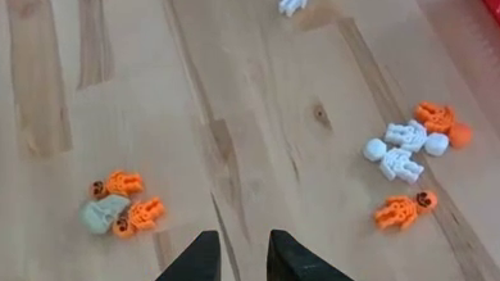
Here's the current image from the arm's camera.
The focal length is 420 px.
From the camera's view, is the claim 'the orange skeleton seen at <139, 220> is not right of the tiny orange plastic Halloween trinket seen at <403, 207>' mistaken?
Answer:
No.
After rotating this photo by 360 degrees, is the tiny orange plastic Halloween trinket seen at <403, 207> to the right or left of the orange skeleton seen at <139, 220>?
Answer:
Right.
